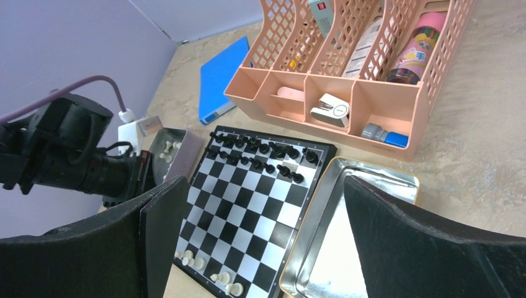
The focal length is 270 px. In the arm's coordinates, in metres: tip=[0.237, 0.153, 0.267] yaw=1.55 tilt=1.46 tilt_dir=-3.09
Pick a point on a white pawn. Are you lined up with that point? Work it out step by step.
White pawn: at (236, 285)
Where the gripper would land, going straight down: (374, 254)
Error right in the picture ≈ -0.198 m
Error up in the picture ≈ -0.027 m
Picture right, in the arm's axes = (cos(yaw), sin(yaw)) = (cos(1.55), sin(1.55)) = (0.021, 1.000)
Picture up, in the arm's axes = (-sin(yaw), cos(yaw)) = (-1.000, 0.021)
Move = error right × picture right + error up × picture up = -0.198 × (0.021, 1.000) + (-0.027) × (-1.000, 0.021) = (0.023, -0.199) m
Target = tip + move = (0.237, 0.153) + (0.023, -0.199) = (0.260, -0.046) m
Length of the move = √(0.023² + (-0.199)²) = 0.200 m
Lined up (within 0.02 m)? 0.200 ≥ 0.02, so no
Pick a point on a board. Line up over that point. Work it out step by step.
Board: at (247, 203)
Where the gripper would land, going straight down: (374, 254)
Error right in the picture ≈ -0.187 m
Error up in the picture ≈ 0.100 m
Picture right, in the arm's axes = (cos(yaw), sin(yaw)) = (cos(1.55), sin(1.55)) = (0.021, 1.000)
Picture up, in the arm's axes = (-sin(yaw), cos(yaw)) = (-1.000, 0.021)
Move = error right × picture right + error up × picture up = -0.187 × (0.021, 1.000) + 0.100 × (-1.000, 0.021) = (-0.104, -0.185) m
Target = tip + move = (0.237, 0.153) + (-0.104, -0.185) = (0.133, -0.032) m
Length of the move = √((-0.104)² + (-0.185)²) = 0.212 m
Lined up before moving (within 0.02 m)? 0.212 ≥ 0.02, so no
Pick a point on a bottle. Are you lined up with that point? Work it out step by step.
Bottle: at (406, 72)
Where the gripper would land, going straight down: (374, 254)
Error right in the picture ≈ 0.098 m
Error up in the picture ≈ 0.225 m
Picture right, in the arm's axes = (cos(yaw), sin(yaw)) = (cos(1.55), sin(1.55)) = (0.021, 1.000)
Picture up, in the arm's axes = (-sin(yaw), cos(yaw)) = (-1.000, 0.021)
Move = error right × picture right + error up × picture up = 0.098 × (0.021, 1.000) + 0.225 × (-1.000, 0.021) = (-0.223, 0.103) m
Target = tip + move = (0.237, 0.153) + (-0.223, 0.103) = (0.014, 0.256) m
Length of the move = √((-0.223)² + 0.103²) = 0.246 m
Lined up (within 0.02 m)? 0.246 ≥ 0.02, so no
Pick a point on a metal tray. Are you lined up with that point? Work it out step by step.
Metal tray: at (322, 271)
Where the gripper would land, going straight down: (374, 254)
Error right in the picture ≈ -0.072 m
Error up in the picture ≈ -0.013 m
Picture right, in the arm's axes = (cos(yaw), sin(yaw)) = (cos(1.55), sin(1.55)) = (0.021, 1.000)
Picture up, in the arm's axes = (-sin(yaw), cos(yaw)) = (-1.000, 0.021)
Move = error right × picture right + error up × picture up = -0.072 × (0.021, 1.000) + (-0.013) × (-1.000, 0.021) = (0.011, -0.072) m
Target = tip + move = (0.237, 0.153) + (0.011, -0.072) = (0.248, 0.081) m
Length of the move = √(0.011² + (-0.072)²) = 0.073 m
Lined up (within 0.02 m)? 0.073 ≥ 0.02, so no
